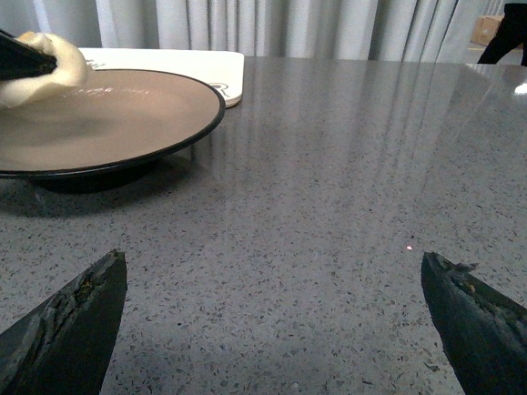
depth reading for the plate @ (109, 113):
353 mm
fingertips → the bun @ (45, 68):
222 mm
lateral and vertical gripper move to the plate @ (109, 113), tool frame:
132 mm left, 50 mm down
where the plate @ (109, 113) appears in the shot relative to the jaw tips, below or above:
above
